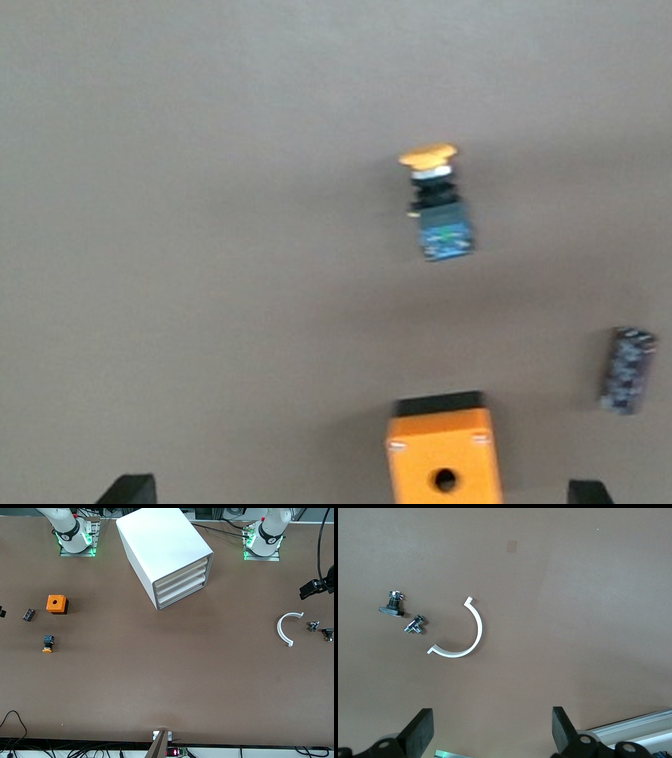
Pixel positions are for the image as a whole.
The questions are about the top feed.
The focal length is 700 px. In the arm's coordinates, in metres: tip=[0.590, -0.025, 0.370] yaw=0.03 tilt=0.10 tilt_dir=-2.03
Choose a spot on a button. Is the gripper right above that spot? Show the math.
Button: at (439, 205)
Spot straight below the gripper: (418, 227)
Offset right in the image ≈ 0.015 m
Offset up in the image ≈ 0.016 m
Image right, in the arm's axes = (cos(yaw), sin(yaw)) = (cos(0.03), sin(0.03)) = (1.000, 0.030)
Image up, in the arm's axes = (-sin(yaw), cos(yaw)) = (-0.030, 1.000)
Move = offset right · image right + offset up · image up = 0.015 · (1.000, 0.030) + 0.016 · (-0.030, 1.000) = (0.015, 0.016) m
New position = tip + move = (0.590, -0.025) + (0.015, 0.016) = (0.605, -0.009) m
Distance to move = √(0.015² + 0.016²) = 0.022 m
Lined up (within 0.02 m)? 0.022 ≥ 0.02, so no
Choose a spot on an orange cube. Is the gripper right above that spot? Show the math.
Orange cube: at (447, 468)
Spot straight below the gripper: (418, 227)
Offset right in the image ≈ 0.021 m
Offset up in the image ≈ -0.180 m
Image right, in the arm's axes = (cos(yaw), sin(yaw)) = (cos(0.03), sin(0.03)) = (1.000, 0.030)
Image up, in the arm's axes = (-sin(yaw), cos(yaw)) = (-0.030, 1.000)
Move = offset right · image right + offset up · image up = 0.021 · (1.000, 0.030) + (-0.180) · (-0.030, 1.000) = (0.026, -0.179) m
New position = tip + move = (0.590, -0.025) + (0.026, -0.179) = (0.616, -0.204) m
Distance to move = √(0.026² + (-0.179)²) = 0.181 m
Lined up (within 0.02 m)? 0.181 ≥ 0.02, so no
